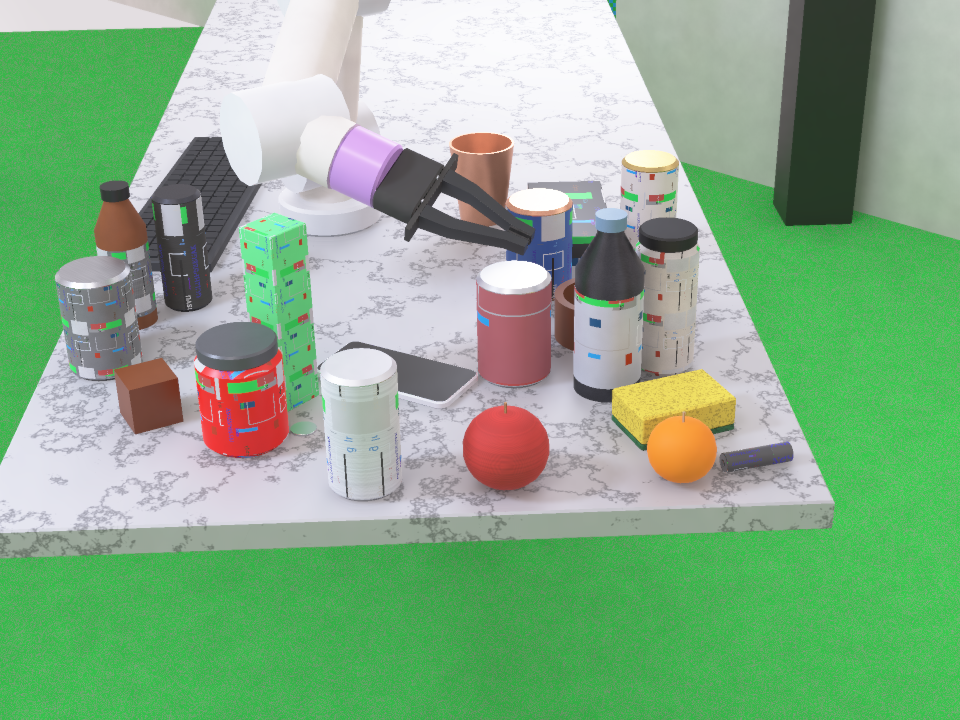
From the camera's viewpoint, the closer of the can at column 361, row 424 and the surface at column 737, row 380 is the can at column 361, row 424.
From the camera's viewpoint, the closer of the surface at column 370, row 491 and the surface at column 154, row 240 is the surface at column 370, row 491.
From the look of it, the coin at column 303, row 428 is 1.41 metres from the camera.
The surface at column 929, row 173 appears at a camera distance of 3.83 metres.
Seen from the camera, the jar at column 668, row 294 lies at a depth of 1.45 metres.
The can at column 361, row 424 and the jar at column 668, row 294 are 0.36 metres apart.
The estimated depth of the surface at column 628, row 417 from the camera is 1.38 metres.
